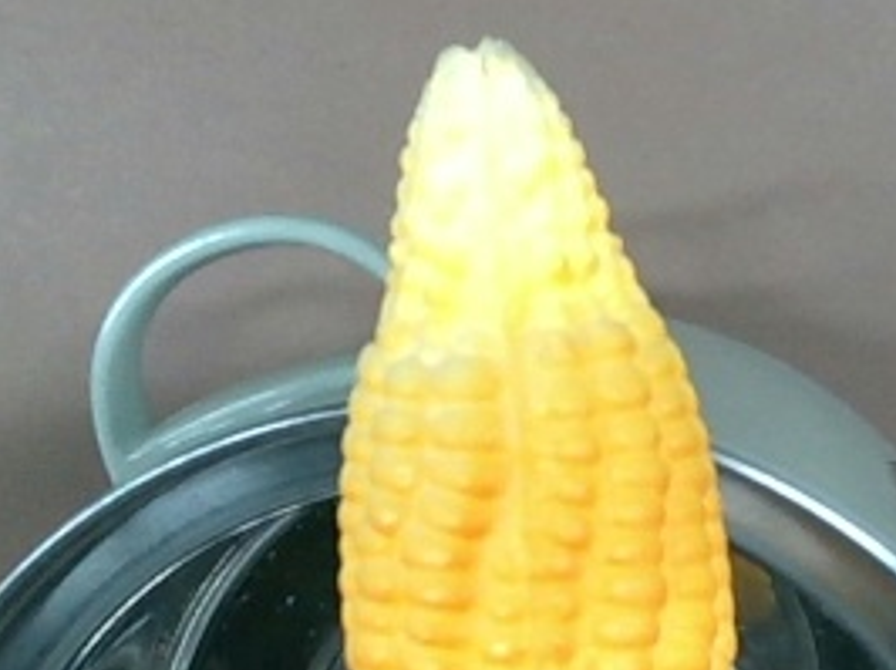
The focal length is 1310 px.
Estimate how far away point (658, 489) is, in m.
0.130
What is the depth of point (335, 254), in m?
0.357
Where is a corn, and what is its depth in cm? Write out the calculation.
Location: (540, 631)
Edges: (341, 570), (725, 570)
Size in pixels = 725 - 341 = 384 px
Physical size ~ 3.9 cm
Depth = focal length * physical size / size in pixels = 1310 * 3.9 / 384 = 13.3 cm
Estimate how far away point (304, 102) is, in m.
0.355
